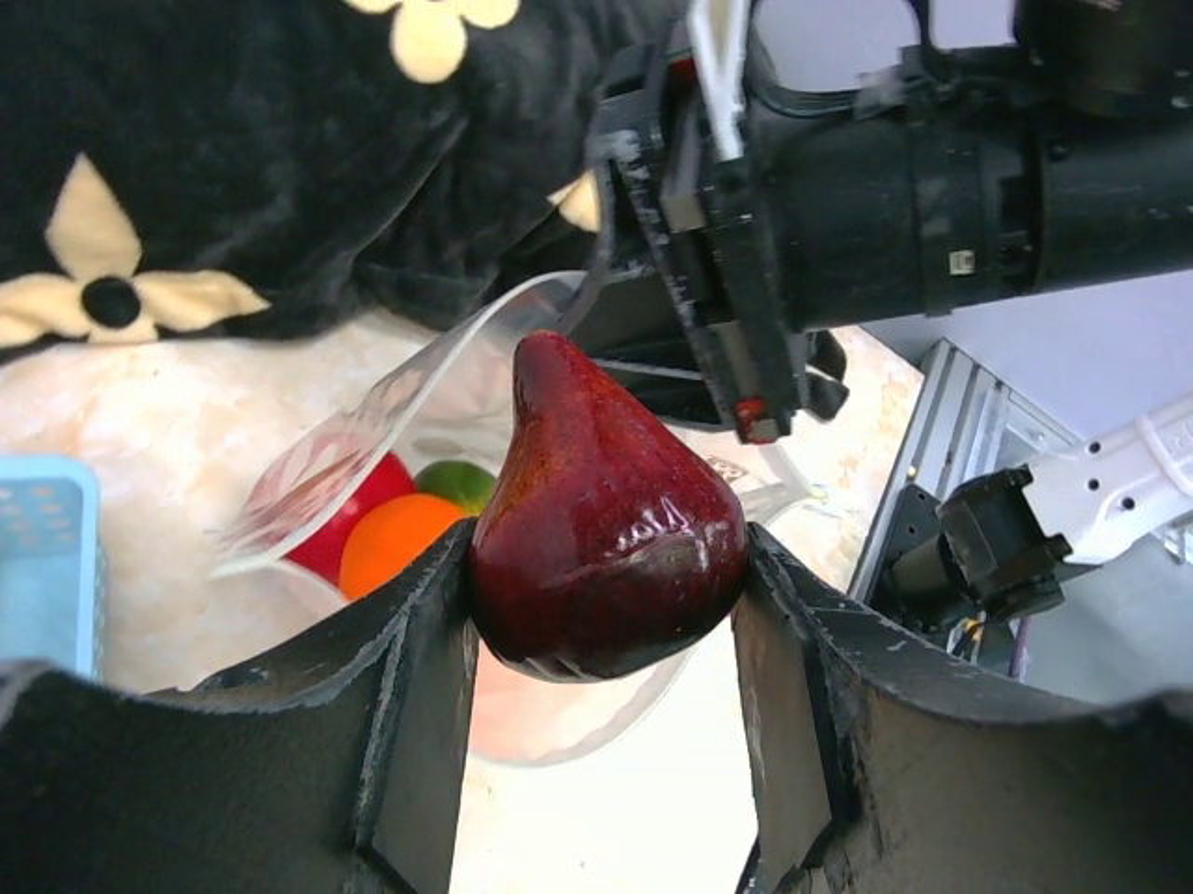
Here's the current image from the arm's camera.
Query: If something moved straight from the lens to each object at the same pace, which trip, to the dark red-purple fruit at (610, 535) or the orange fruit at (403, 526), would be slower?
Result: the orange fruit
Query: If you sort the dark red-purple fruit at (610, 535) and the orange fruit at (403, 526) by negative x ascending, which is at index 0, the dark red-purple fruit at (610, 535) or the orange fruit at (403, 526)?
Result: the dark red-purple fruit
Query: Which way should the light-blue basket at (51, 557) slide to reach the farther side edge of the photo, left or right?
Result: right
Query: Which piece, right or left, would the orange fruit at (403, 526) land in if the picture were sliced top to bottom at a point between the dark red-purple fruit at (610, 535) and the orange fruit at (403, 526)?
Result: left
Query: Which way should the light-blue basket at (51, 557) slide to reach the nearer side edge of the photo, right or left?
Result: left
